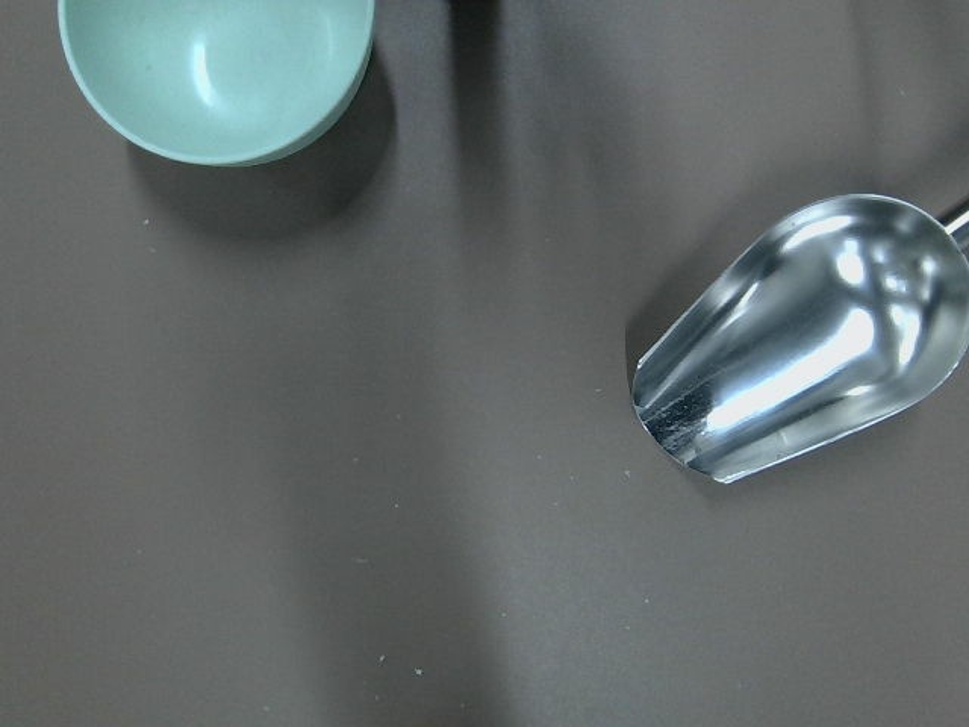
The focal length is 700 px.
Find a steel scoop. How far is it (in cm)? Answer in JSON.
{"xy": [833, 326], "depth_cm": 30.6}
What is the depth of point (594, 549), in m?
0.340
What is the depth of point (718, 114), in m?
0.334
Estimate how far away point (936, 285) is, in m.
0.297
